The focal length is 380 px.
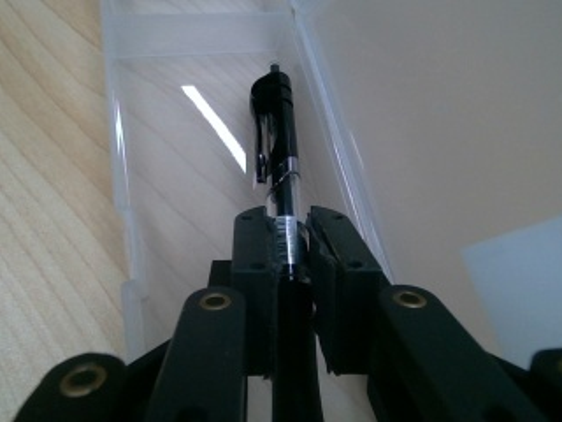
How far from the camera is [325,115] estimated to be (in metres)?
0.158

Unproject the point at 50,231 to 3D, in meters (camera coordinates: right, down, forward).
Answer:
(-0.074, 0.007, 0.117)

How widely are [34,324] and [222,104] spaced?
100mm

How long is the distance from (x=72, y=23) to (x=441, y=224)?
0.168 m

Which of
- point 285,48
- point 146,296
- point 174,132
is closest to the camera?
point 146,296

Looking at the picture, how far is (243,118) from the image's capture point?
0.490 feet

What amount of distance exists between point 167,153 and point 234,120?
0.030m

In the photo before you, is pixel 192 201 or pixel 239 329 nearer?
pixel 239 329

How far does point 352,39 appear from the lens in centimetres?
17.8

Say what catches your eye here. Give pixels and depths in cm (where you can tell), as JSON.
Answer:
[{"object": "clear plastic case", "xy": [174, 132]}, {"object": "black pen", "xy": [276, 141], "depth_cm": 11.2}]

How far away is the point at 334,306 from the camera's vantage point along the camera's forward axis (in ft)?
0.255

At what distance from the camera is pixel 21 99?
0.132 meters

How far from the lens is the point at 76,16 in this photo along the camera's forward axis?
0.151m

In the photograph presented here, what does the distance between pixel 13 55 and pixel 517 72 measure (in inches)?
8.85

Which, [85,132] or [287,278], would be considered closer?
[287,278]

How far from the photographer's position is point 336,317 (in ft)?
0.255

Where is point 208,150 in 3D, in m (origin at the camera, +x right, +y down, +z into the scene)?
(-0.027, -0.023, 0.141)

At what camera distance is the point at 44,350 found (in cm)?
10.5
